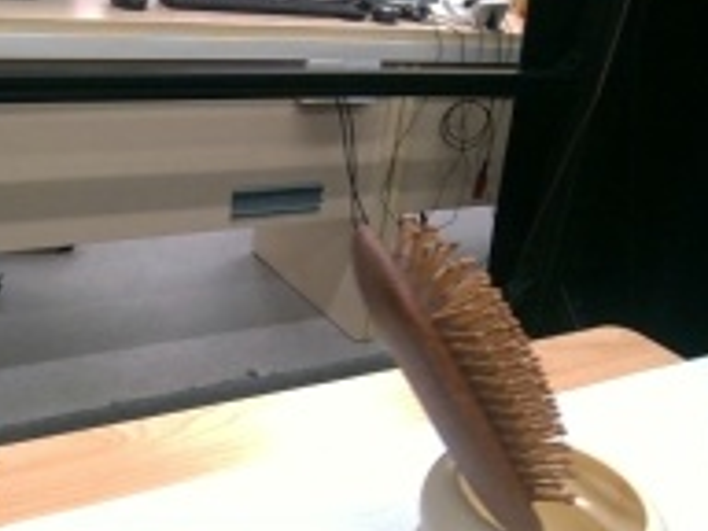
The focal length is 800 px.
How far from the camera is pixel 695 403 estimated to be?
25.04 inches

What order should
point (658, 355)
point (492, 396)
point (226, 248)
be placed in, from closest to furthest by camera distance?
point (492, 396) < point (658, 355) < point (226, 248)

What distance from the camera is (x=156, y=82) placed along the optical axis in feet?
3.587

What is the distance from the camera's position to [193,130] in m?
1.514

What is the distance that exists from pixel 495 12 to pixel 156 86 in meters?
0.975

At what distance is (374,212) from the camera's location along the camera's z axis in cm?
182.6

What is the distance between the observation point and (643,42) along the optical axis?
149.6cm

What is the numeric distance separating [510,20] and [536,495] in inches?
66.65

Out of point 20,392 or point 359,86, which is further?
point 20,392

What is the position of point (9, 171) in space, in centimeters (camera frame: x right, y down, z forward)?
(-61.2, -16.7, 136.1)

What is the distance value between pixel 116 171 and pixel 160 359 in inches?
19.25

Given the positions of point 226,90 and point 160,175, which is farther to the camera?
point 160,175

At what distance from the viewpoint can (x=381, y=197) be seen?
182.0 centimetres

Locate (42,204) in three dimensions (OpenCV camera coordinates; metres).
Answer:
(-0.575, -0.113, 1.422)

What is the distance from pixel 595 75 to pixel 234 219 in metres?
0.743

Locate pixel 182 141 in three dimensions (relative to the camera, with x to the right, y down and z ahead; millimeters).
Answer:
(-332, -237, 1513)

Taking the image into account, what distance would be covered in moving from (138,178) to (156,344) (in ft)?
1.566

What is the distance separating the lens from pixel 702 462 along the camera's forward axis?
0.564m

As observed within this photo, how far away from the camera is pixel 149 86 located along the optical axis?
1088 millimetres

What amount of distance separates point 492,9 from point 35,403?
1.292 meters

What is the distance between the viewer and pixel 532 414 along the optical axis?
0.945ft

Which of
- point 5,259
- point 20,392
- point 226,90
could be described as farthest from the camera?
point 5,259

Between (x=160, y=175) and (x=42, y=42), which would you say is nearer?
(x=42, y=42)
